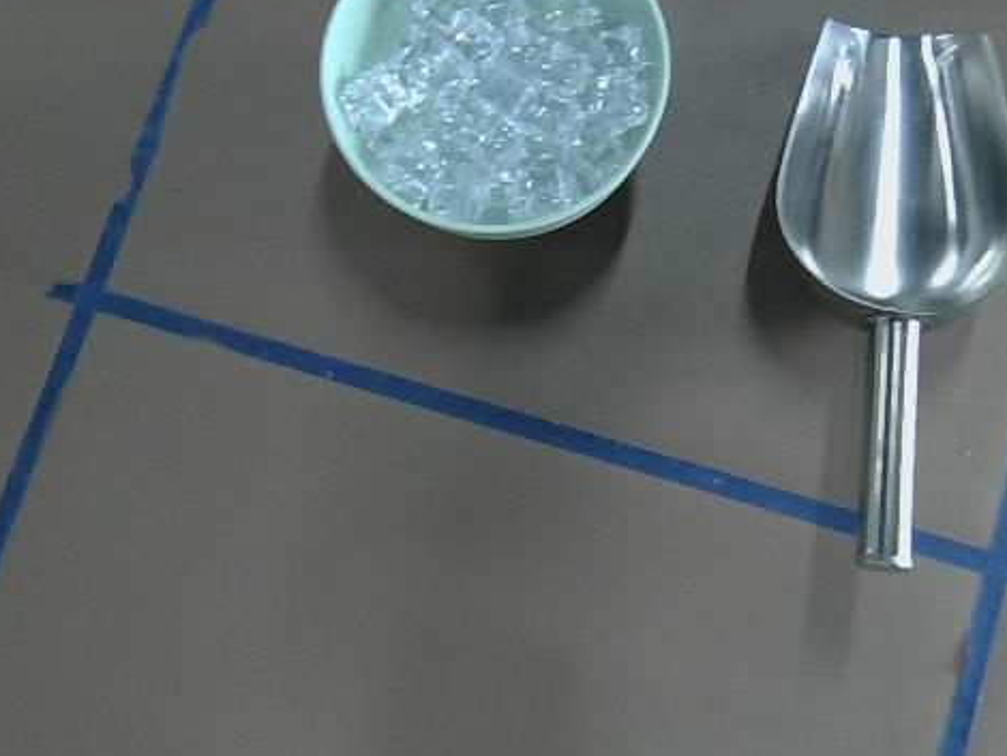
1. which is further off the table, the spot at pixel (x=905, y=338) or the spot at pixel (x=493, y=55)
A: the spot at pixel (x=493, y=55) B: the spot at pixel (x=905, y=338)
B
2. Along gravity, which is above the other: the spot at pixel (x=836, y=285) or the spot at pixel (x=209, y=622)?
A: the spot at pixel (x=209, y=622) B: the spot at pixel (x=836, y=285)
B
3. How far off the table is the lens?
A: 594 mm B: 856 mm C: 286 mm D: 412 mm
D
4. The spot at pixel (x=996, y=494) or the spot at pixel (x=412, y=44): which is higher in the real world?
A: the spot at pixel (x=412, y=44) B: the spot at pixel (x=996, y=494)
A
